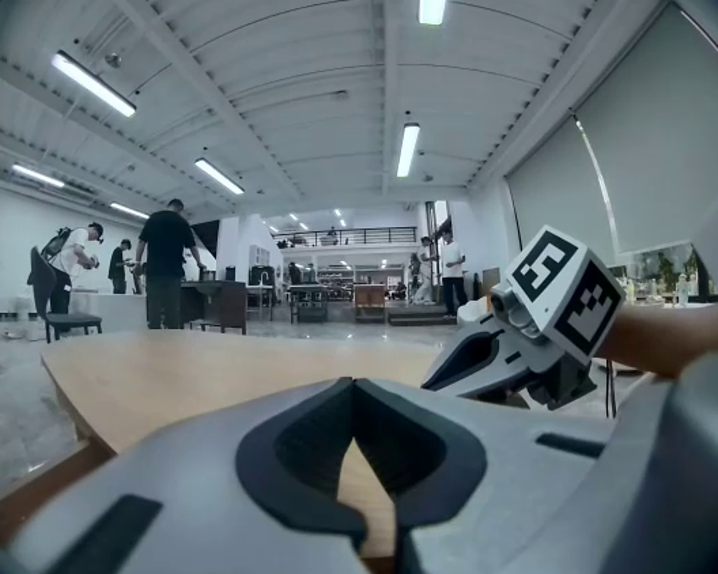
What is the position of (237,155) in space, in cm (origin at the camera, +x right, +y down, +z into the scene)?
(-201.4, -217.9, 273.2)

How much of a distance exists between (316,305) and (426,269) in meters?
2.575

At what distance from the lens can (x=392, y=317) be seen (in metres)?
4.183

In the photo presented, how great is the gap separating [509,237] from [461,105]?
2209mm

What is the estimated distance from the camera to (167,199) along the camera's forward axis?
3.482 m

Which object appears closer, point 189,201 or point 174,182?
point 174,182

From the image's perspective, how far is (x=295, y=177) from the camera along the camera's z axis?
365.4 centimetres

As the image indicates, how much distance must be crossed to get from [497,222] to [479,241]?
2.344 feet

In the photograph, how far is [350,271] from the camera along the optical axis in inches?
195.86

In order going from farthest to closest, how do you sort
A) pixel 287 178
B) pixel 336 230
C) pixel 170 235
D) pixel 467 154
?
pixel 336 230
pixel 287 178
pixel 467 154
pixel 170 235

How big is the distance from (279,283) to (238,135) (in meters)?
3.180

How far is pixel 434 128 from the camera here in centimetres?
241.5

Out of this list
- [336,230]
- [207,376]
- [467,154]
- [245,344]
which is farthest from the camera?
[336,230]

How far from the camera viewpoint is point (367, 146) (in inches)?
113.02

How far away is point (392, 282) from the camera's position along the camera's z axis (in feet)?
16.376

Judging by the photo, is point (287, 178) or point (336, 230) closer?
point (287, 178)

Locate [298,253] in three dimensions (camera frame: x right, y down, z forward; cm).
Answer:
(-150.4, -82.9, 493.7)

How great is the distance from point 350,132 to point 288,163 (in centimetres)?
129.7

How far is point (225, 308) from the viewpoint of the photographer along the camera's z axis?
85.83 inches

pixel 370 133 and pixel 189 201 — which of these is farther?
pixel 189 201

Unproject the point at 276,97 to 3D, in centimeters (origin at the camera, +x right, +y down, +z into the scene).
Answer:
(-95.8, -224.0, 177.4)

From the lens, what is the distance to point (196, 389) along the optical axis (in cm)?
22.2

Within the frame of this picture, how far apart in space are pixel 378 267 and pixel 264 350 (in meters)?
4.638
